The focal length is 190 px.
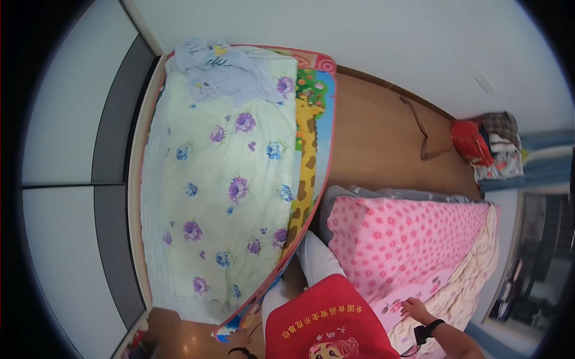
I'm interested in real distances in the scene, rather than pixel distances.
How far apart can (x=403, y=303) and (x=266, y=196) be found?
0.815 m

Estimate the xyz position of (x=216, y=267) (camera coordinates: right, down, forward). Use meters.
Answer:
(-0.504, 0.468, 0.919)

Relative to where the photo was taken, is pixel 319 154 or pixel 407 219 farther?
pixel 319 154

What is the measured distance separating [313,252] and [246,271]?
0.452 meters

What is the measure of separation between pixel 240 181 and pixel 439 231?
3.442 feet

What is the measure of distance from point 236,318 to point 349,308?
19.82 inches

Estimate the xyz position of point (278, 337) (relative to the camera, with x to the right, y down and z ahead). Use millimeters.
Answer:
(-70, 428, 397)

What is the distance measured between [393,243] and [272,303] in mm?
516

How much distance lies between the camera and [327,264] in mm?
645

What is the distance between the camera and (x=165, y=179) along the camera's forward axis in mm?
844

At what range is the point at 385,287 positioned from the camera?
2.024 feet

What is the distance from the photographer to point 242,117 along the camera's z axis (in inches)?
36.72

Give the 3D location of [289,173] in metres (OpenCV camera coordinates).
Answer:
(-0.073, -0.073, 0.985)

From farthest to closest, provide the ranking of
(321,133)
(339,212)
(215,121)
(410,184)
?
(410,184) > (321,133) > (215,121) > (339,212)

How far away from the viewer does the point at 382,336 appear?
1.205ft

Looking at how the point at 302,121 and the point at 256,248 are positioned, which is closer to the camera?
the point at 256,248

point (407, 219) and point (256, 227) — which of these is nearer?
point (407, 219)

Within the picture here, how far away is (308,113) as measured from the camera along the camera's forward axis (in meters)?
1.047

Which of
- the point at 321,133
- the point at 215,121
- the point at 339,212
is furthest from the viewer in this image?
the point at 321,133

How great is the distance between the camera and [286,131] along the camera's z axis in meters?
0.975

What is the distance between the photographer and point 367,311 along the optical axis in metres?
0.441

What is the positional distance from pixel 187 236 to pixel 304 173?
2.523 feet

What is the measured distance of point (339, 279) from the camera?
55.8cm
